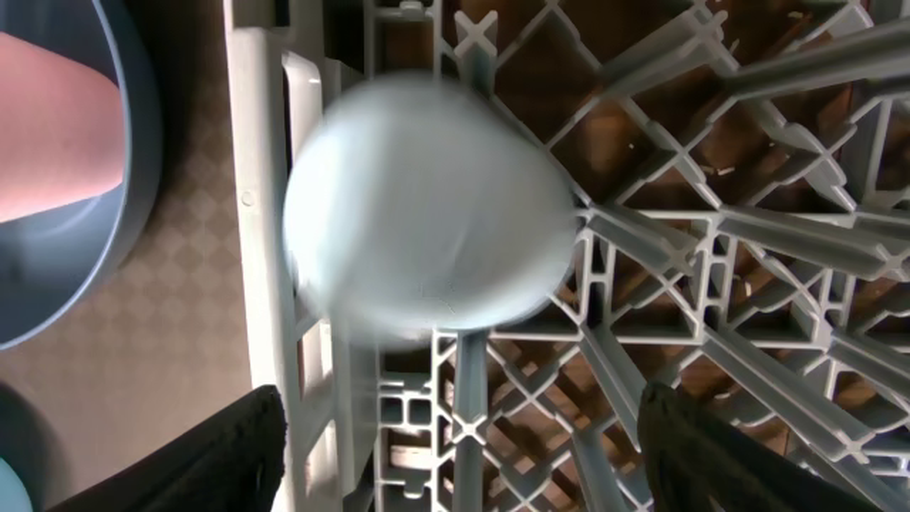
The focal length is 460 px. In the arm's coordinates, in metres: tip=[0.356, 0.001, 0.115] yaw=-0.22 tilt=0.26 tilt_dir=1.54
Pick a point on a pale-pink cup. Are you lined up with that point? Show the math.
Pale-pink cup: pixel (61, 111)
Going straight down, the gripper lands at: (464, 286)
Gap right in the image ≈ -0.137 m
Gap up in the image ≈ 0.071 m
Image right, in the arm's axes = (cos(yaw), sin(yaw)) = (cos(-0.22), sin(-0.22)) = (0.976, -0.218)
Image up, in the arm's axes = (-sin(yaw), cos(yaw)) = (0.218, 0.976)
Move = gap right * image right + gap up * image up = -0.137 * (0.976, -0.218) + 0.071 * (0.218, 0.976) = (-0.118, 0.099) m
New position = tip + move = (0.356, 0.001) + (-0.118, 0.099) = (0.238, 0.100) m
Length of the move = sqrt((-0.118)^2 + 0.099^2) = 0.154 m
Lined up (within 0.02 m)? 0.154 >= 0.02, so no
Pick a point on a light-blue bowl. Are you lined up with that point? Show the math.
Light-blue bowl: pixel (67, 243)
Going straight down, the gripper lands at: (464, 286)
Gap right in the image ≈ -0.191 m
Gap up in the image ≈ 0.017 m
Image right, in the arm's axes = (cos(yaw), sin(yaw)) = (cos(-0.22), sin(-0.22)) = (0.976, -0.218)
Image up, in the arm's axes = (-sin(yaw), cos(yaw)) = (0.218, 0.976)
Move = gap right * image right + gap up * image up = -0.191 * (0.976, -0.218) + 0.017 * (0.218, 0.976) = (-0.183, 0.058) m
New position = tip + move = (0.356, 0.001) + (-0.183, 0.058) = (0.173, 0.059) m
Length of the move = sqrt((-0.183)^2 + 0.058^2) = 0.192 m
Lined up (within 0.02 m)? 0.192 >= 0.02, so no
